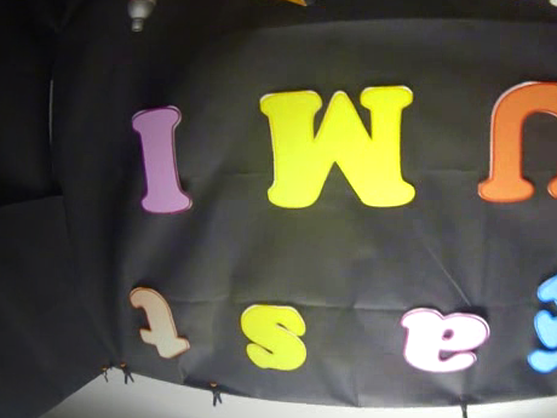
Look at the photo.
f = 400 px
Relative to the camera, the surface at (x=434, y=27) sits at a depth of 68.1 cm.
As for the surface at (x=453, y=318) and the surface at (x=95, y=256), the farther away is the surface at (x=95, y=256).
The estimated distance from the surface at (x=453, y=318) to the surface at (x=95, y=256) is 101.9 cm.
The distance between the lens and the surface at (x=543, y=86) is 63.9 cm.
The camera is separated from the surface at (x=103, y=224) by 106.6 cm.
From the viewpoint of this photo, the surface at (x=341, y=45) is 75.5 cm away.
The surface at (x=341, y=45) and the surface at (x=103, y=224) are 85.1 cm apart.
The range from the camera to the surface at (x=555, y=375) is 79.9 cm.
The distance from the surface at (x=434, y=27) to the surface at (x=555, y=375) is 109.6 cm.
